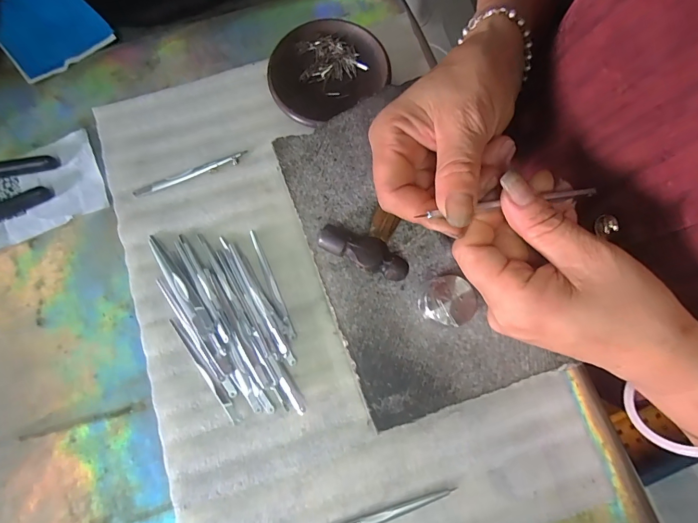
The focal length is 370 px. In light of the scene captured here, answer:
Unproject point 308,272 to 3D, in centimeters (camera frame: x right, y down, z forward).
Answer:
(-3.5, 1.0, 32.7)

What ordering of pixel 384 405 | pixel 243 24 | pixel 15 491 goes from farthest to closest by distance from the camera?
pixel 243 24, pixel 15 491, pixel 384 405

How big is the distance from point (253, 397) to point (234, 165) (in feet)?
0.675

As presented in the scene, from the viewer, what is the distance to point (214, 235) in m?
0.334

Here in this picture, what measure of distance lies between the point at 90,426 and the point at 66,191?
21.0 centimetres

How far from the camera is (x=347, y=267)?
27.0cm

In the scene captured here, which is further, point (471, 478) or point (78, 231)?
point (78, 231)

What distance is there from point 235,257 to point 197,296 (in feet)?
0.143

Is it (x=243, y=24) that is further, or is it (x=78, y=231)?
(x=243, y=24)

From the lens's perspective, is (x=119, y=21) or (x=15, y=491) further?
(x=119, y=21)

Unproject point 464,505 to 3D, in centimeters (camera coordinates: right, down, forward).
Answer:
(8.8, 18.7, 28.7)

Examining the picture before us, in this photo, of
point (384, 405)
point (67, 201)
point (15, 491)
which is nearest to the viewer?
point (384, 405)

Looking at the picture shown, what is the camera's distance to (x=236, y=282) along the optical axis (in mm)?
312

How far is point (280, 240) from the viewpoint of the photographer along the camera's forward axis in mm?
334

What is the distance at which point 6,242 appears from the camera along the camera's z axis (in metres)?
0.333

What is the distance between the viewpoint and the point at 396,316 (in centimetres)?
26.3

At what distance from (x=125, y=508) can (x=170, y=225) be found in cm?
22.6

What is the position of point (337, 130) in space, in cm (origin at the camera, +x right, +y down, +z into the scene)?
(-0.9, -10.4, 29.4)

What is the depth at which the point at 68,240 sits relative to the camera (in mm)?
333

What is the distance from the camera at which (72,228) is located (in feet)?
1.100

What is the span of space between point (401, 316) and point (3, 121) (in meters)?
0.425

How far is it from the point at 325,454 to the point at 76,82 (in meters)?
0.418

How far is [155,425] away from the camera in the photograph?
0.298 meters
